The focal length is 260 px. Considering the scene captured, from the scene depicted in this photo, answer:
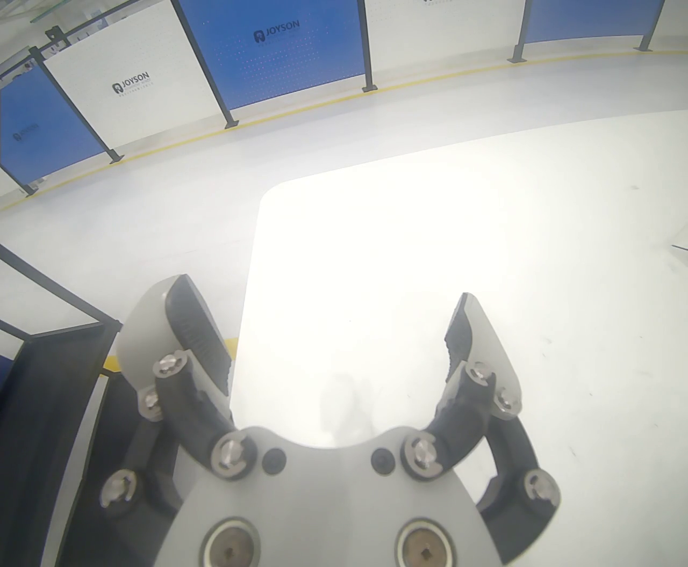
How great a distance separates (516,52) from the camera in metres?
2.208

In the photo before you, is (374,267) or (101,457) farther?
(101,457)

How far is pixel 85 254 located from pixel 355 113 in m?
2.358

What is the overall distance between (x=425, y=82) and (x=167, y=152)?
8.566ft

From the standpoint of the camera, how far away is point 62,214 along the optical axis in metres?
2.237

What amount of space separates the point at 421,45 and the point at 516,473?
123.72 inches

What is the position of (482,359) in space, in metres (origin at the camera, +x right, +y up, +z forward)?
(0.051, -0.026, 0.087)

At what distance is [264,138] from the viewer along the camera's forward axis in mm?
2224

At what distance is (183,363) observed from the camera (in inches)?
3.04

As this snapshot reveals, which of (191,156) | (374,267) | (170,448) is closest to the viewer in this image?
(170,448)

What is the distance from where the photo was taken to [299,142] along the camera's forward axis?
204.6 cm

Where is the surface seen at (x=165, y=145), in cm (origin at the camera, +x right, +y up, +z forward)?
(-182.1, 149.6, 267.0)

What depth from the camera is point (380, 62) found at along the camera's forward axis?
2.280m

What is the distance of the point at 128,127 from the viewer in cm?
251.3

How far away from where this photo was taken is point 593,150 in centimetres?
34.9

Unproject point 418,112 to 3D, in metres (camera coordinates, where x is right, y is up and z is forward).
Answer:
(0.661, 1.341, 1.959)

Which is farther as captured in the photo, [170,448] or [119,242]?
[119,242]

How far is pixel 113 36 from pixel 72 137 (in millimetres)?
1183

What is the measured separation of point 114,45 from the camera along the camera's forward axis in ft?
6.456

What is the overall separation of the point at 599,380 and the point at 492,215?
208 millimetres

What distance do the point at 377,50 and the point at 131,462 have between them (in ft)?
10.046

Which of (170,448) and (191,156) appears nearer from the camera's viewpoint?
(170,448)

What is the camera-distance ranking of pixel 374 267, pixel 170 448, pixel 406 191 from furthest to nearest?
pixel 406 191
pixel 374 267
pixel 170 448
